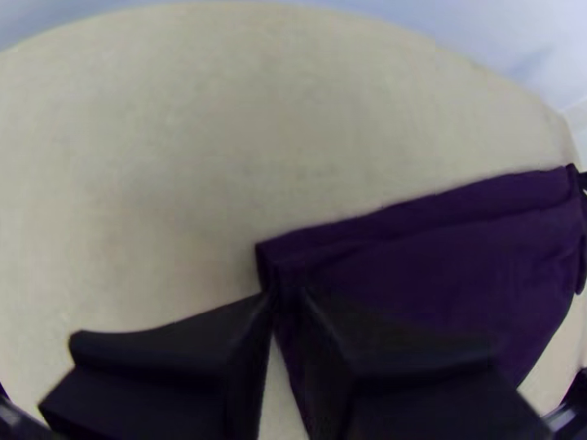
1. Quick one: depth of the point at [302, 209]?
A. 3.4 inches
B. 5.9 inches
B. 5.9 inches
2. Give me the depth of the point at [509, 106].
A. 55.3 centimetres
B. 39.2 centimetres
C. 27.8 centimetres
C. 27.8 centimetres
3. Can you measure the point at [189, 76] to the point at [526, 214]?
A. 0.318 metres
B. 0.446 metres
A. 0.318 metres
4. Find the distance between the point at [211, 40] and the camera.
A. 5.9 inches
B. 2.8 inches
A. 5.9 inches
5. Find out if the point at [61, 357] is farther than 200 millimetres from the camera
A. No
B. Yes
A. No
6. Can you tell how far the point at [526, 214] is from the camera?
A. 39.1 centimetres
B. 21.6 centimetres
B. 21.6 centimetres
